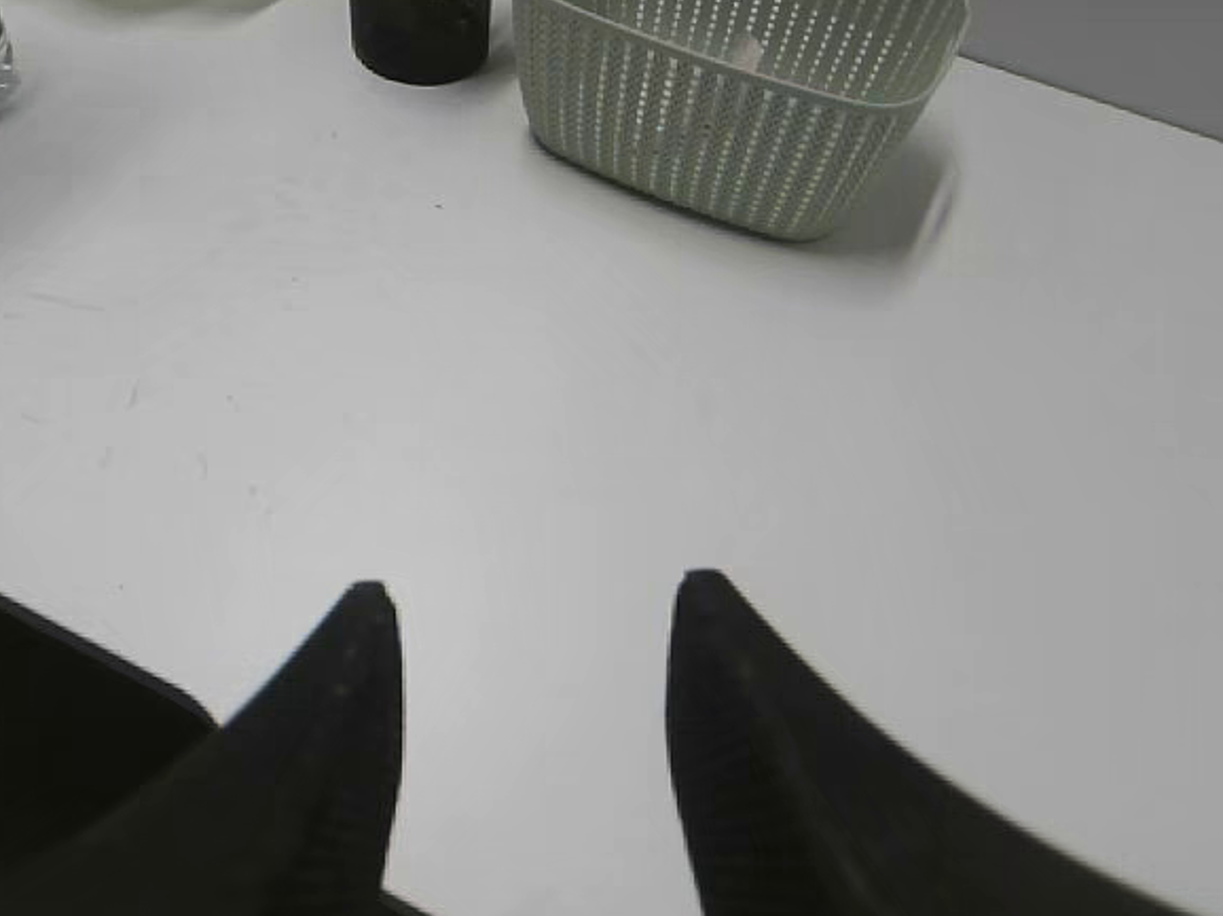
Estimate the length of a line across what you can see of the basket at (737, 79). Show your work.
Real size ~ 18.8 cm
Edge pixels: (525, 107), (923, 107)
Apparent size = 923 - 525 = 398 px
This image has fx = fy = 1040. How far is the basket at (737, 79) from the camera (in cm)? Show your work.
Distance = focal length * real size / apparent size = 1040 * 18.8 / 398 = 49.1 cm
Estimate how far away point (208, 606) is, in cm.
36.6
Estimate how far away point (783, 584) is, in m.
0.390
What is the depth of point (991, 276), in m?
0.513
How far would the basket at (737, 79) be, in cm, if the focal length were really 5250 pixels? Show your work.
Distance = focal length * real size / apparent size = 5250 * 18.8 / 398 = 248.0 cm
